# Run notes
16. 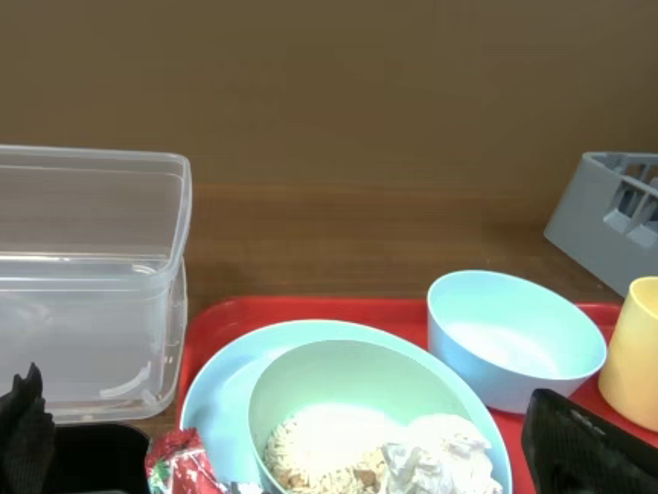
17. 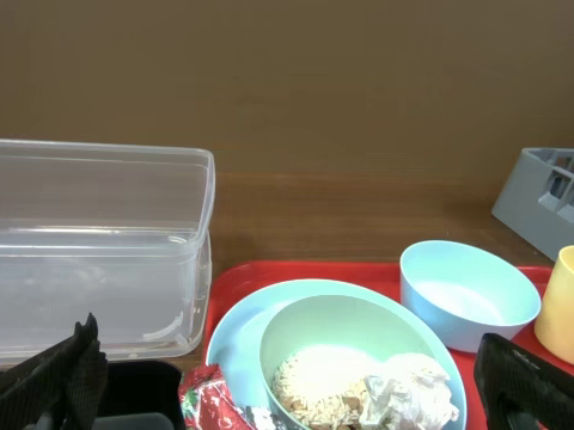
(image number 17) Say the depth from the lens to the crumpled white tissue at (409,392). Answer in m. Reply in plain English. Its depth is about 0.21 m.
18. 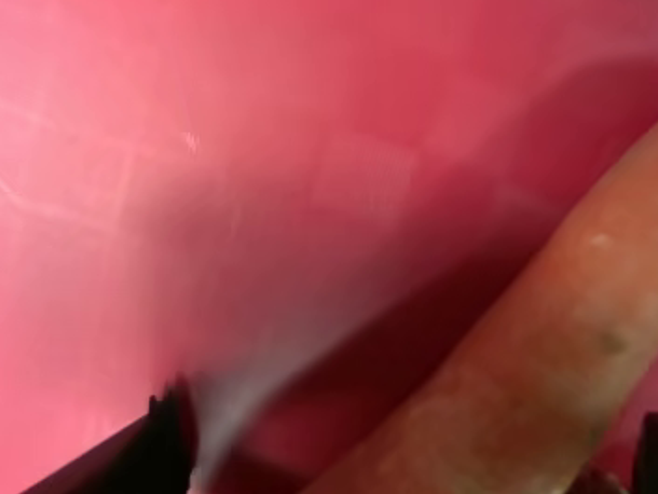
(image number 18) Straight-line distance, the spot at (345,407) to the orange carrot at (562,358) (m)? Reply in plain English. Straight line: 0.04 m.
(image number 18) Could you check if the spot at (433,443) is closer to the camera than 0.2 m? yes
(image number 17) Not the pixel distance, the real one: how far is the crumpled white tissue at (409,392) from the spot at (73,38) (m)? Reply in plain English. roughly 0.55 m
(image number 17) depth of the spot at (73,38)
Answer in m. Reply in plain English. 0.49 m from the camera.
